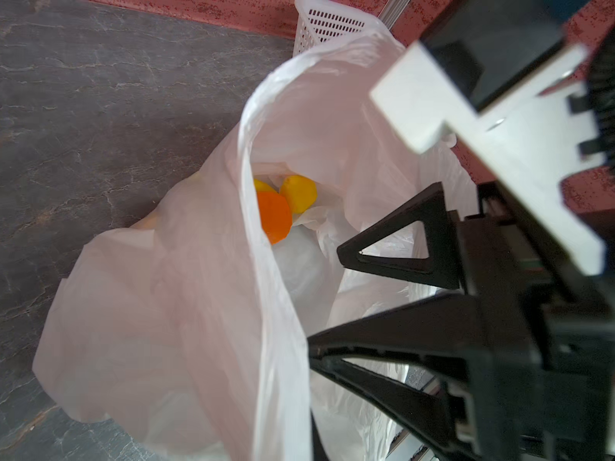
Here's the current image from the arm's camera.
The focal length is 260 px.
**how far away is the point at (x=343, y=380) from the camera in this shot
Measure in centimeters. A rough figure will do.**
About 12 cm.

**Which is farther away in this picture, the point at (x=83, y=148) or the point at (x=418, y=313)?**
The point at (x=83, y=148).

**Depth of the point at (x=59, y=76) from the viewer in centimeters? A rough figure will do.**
Roughly 31 cm from the viewpoint.

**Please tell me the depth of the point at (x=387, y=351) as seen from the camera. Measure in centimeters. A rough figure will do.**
About 10 cm.

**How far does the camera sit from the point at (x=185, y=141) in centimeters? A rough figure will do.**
37 cm or so.

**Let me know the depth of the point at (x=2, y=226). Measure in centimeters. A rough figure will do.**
That's 23 cm.

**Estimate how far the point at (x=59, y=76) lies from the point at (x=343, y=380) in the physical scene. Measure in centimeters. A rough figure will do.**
I get 47 cm.

